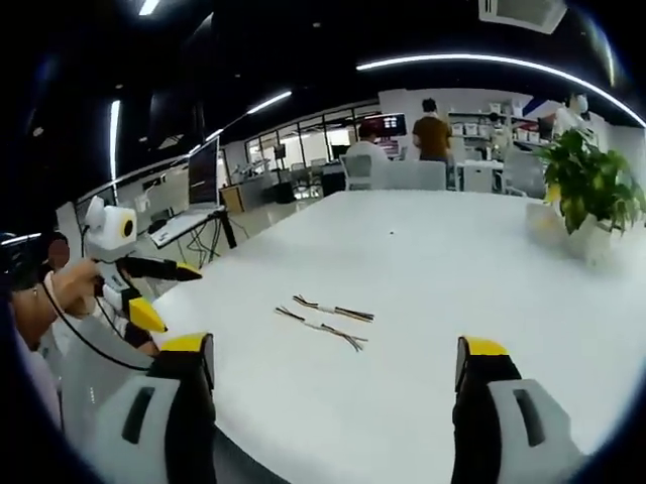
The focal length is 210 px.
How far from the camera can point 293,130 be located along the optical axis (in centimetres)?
569.9

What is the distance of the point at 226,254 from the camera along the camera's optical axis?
2.166ft

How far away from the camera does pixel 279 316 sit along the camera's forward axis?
1.155ft

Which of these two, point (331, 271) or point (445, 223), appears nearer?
point (331, 271)

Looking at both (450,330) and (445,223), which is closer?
(450,330)

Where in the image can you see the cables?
(326, 310)

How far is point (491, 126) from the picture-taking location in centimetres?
352.1

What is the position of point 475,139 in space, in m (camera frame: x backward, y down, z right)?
(-3.845, -2.599, 3.560)

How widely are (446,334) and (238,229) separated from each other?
4000mm

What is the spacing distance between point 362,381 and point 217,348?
0.781ft

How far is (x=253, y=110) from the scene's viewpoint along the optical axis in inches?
172.04

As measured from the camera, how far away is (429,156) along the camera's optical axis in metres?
2.167

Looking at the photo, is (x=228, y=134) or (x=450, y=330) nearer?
(x=450, y=330)

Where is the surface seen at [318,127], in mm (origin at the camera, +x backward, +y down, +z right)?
(-5557, -3459, -360)

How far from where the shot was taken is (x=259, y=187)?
522.2 centimetres

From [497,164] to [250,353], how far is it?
324.2 cm

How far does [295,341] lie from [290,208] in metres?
4.429

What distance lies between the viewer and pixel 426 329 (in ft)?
0.882
